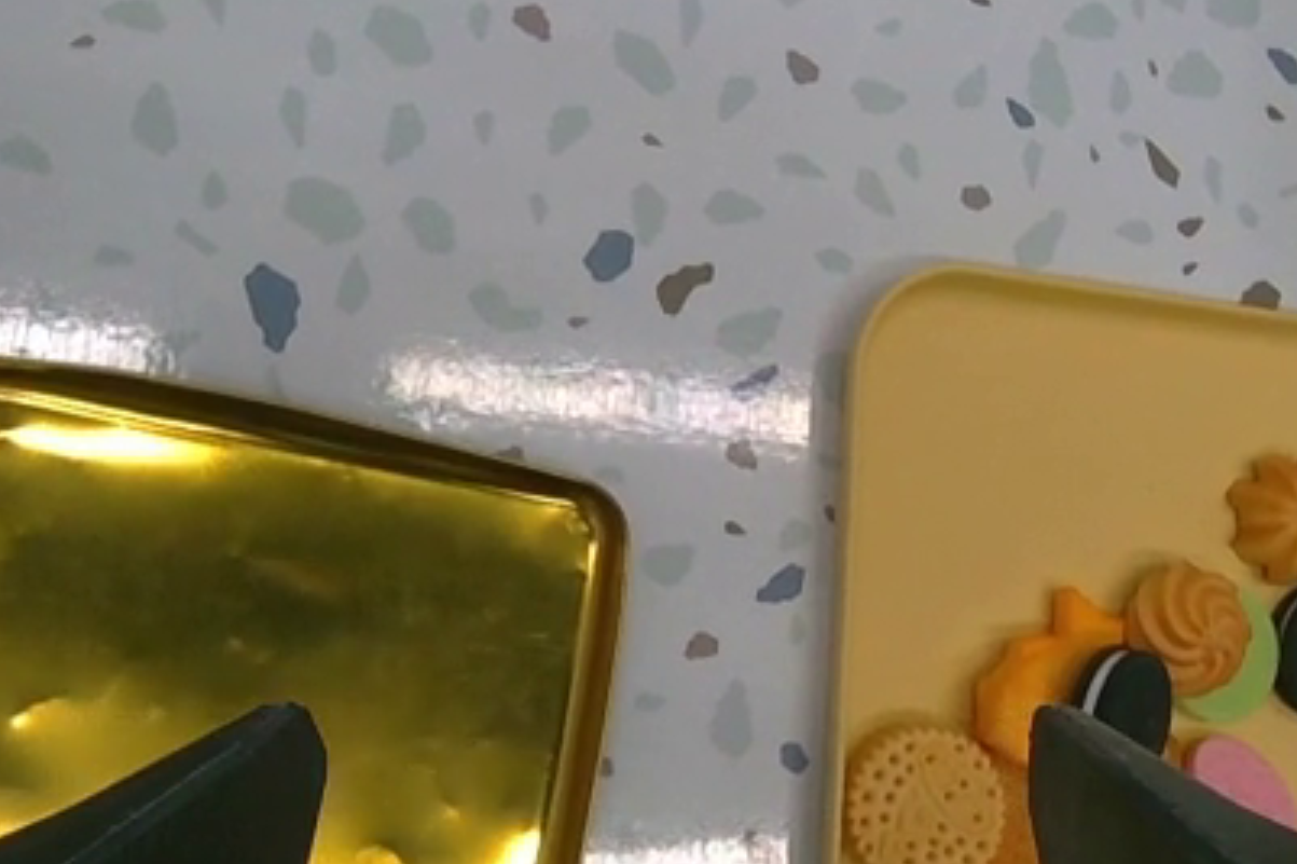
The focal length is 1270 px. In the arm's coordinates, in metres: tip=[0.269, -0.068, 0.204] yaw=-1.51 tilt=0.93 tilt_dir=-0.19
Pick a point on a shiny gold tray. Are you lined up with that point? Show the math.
Shiny gold tray: at (88, 564)
Where the gripper would land if it went straight down: (466, 643)
Error right in the image ~ -0.089 m
Error up in the image ~ 0.019 m
Image right, in the arm's axes = (cos(yaw), sin(yaw)) = (cos(-1.51), sin(-1.51)) = (0.061, -0.998)
Image up, in the arm's axes = (-sin(yaw), cos(yaw)) = (0.998, 0.061)
Move = error right * image right + error up * image up = -0.089 * (0.061, -0.998) + 0.019 * (0.998, 0.061) = (0.014, 0.090) m
Goal = tip + move = (0.269, -0.068) + (0.014, 0.090) = (0.283, 0.022) m
Length of the move = sqrt(0.014**2 + 0.090**2) = 0.091 m
Lined up (within 0.02 m)? 0.091 >= 0.02, so no
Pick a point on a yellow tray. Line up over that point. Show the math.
Yellow tray: at (1052, 428)
Where the gripper would land if it went straight down: (466, 643)
Error right in the image ~ 0.177 m
Error up in the image ~ 0.062 m
Image right, in the arm's axes = (cos(yaw), sin(yaw)) = (cos(-1.51), sin(-1.51)) = (0.061, -0.998)
Image up, in the arm's axes = (-sin(yaw), cos(yaw)) = (0.998, 0.061)
Move = error right * image right + error up * image up = 0.177 * (0.061, -0.998) + 0.062 * (0.998, 0.061) = (0.073, -0.173) m
Goal = tip + move = (0.269, -0.068) + (0.073, -0.173) = (0.342, -0.241) m
Length of the move = sqrt(0.073**2 + (-0.173)**2) = 0.188 m
Lined up before the move (within 0.02 m)? 0.188 >= 0.02, so no
